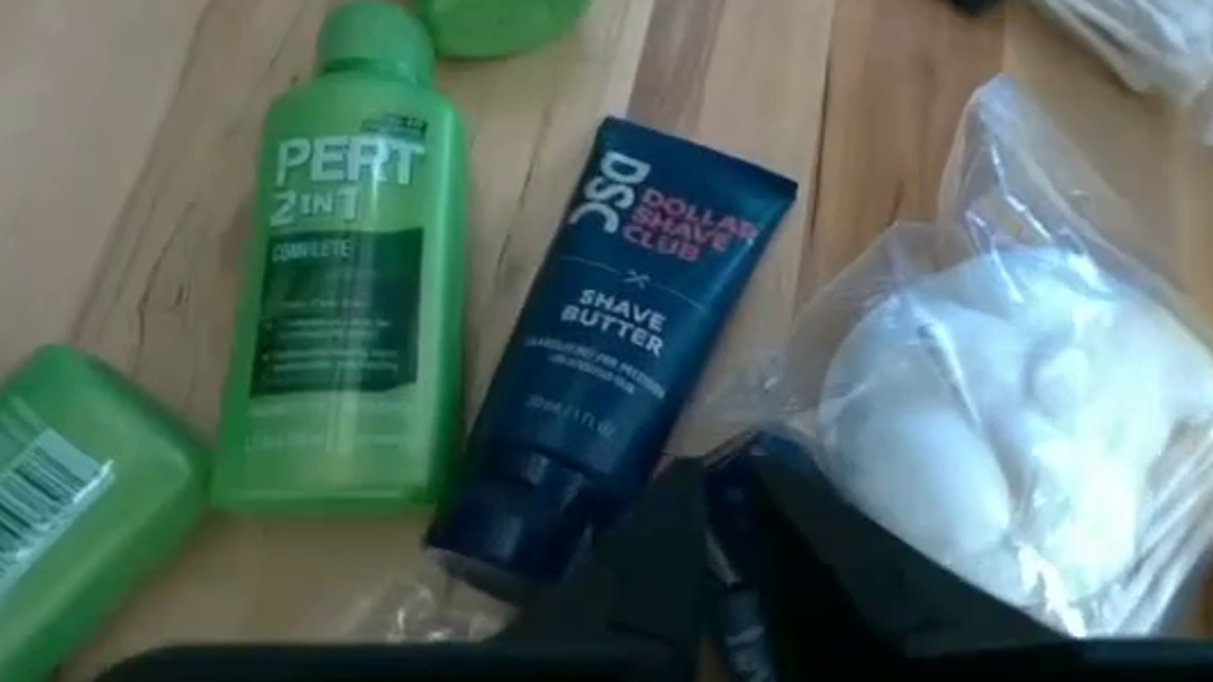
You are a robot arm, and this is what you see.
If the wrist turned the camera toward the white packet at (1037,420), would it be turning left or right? right
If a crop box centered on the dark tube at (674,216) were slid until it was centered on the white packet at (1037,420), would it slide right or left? right
